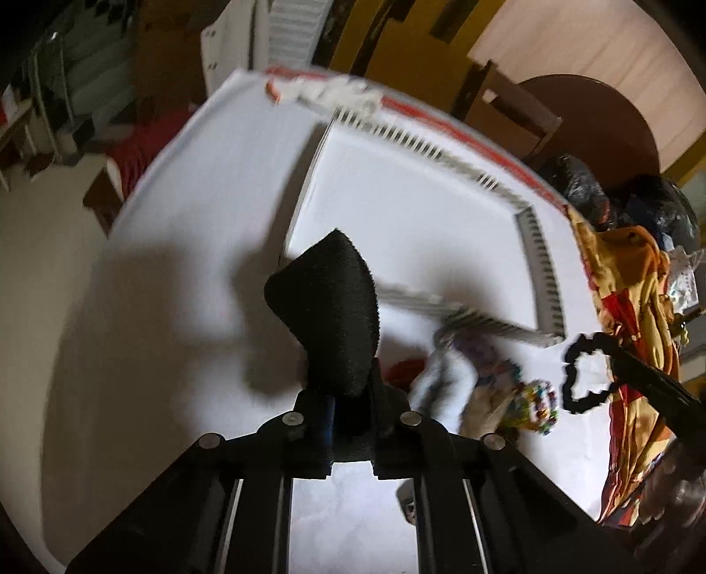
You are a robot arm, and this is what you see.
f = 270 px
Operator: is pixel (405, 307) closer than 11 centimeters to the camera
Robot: No.
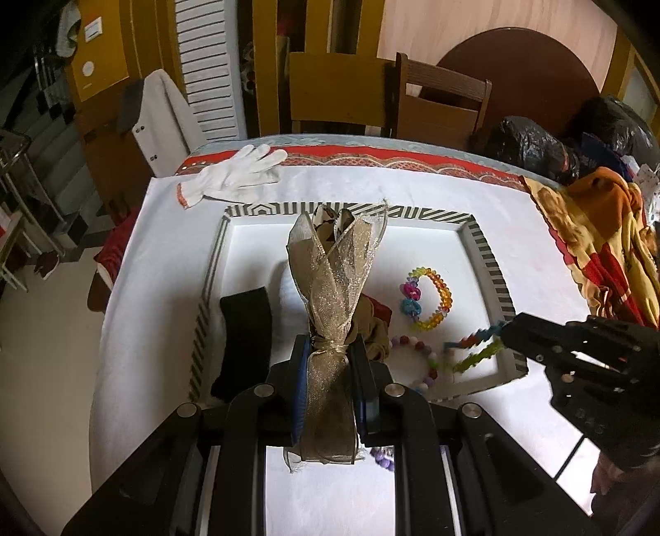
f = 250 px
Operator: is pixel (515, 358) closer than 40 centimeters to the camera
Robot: Yes.
